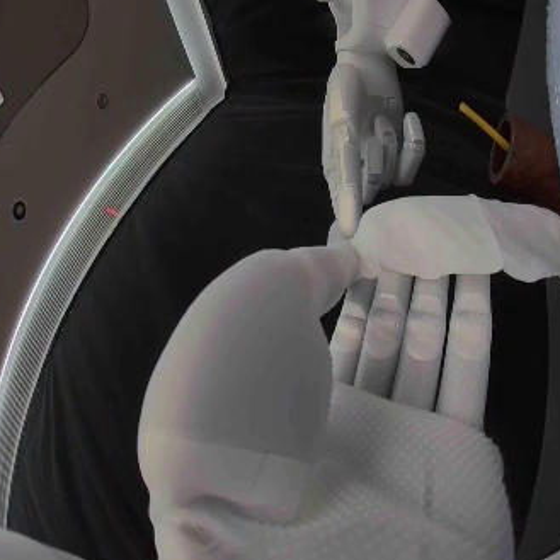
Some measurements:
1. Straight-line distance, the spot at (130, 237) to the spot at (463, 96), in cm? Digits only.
160.6
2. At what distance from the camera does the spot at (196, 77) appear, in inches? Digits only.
47.0
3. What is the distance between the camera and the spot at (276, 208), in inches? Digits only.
31.3
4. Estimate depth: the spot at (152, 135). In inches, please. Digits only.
45.7
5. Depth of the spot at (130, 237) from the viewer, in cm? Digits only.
109.2
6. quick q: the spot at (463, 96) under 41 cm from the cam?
no
